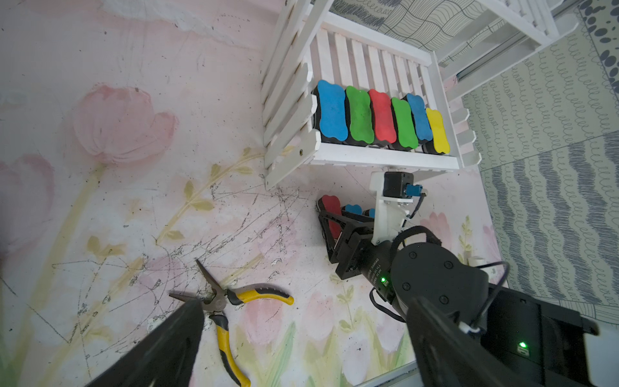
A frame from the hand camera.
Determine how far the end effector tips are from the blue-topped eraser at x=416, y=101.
I'd put it at 33.5 centimetres.
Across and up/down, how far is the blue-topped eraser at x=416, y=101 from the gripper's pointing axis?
The gripper should go 16.8 centimetres right and 5.0 centimetres up.
